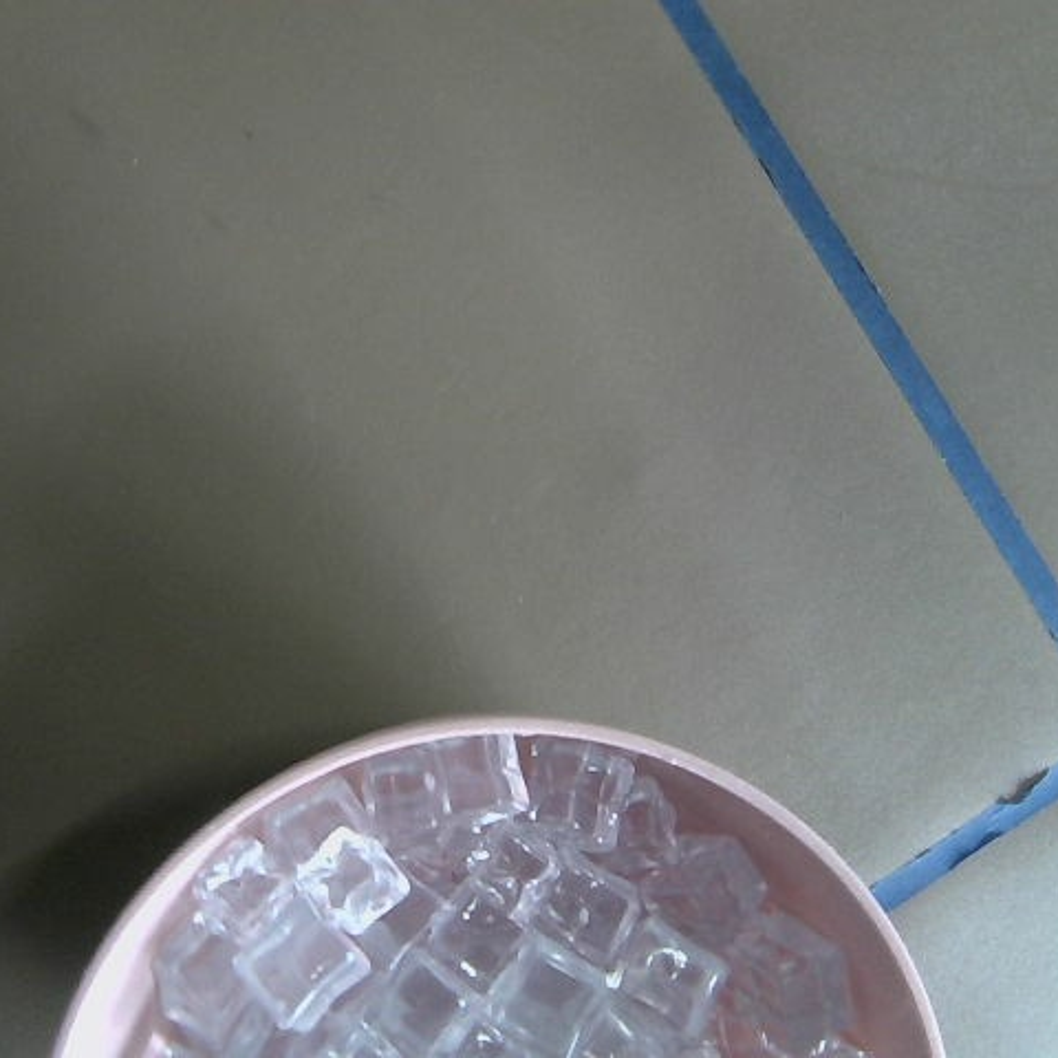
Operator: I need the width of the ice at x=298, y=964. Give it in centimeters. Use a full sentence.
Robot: The real-world width of the ice at x=298, y=964 is close to 2.6 cm.
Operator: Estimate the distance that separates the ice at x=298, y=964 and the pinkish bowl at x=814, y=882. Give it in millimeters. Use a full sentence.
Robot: The estimated distance from the pinkish bowl at x=814, y=882 to the ice at x=298, y=964 is 128 mm.
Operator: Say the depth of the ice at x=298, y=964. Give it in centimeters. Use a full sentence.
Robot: The estimated depth of the ice at x=298, y=964 from the camera is 25.6 cm.
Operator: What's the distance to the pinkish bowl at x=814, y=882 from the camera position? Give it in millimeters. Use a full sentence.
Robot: From the lens, the pinkish bowl at x=814, y=882 is about 243 mm away.
